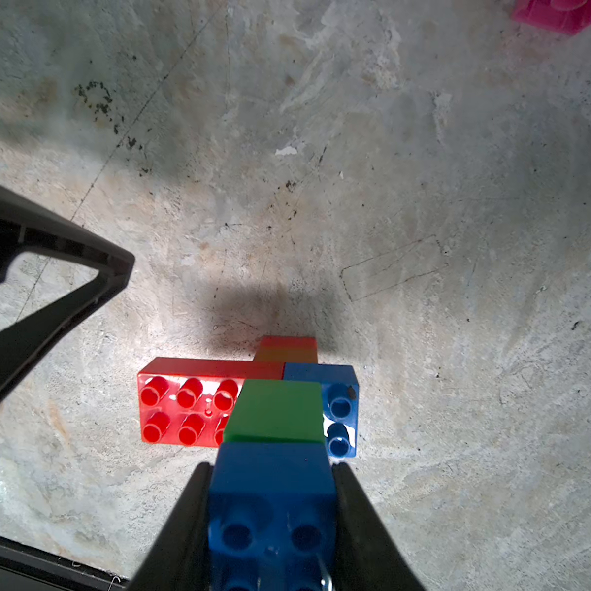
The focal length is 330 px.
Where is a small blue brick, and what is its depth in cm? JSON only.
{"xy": [271, 495], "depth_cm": 7.3}
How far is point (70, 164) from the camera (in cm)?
19.0
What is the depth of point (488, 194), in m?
0.18
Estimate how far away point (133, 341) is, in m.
0.20
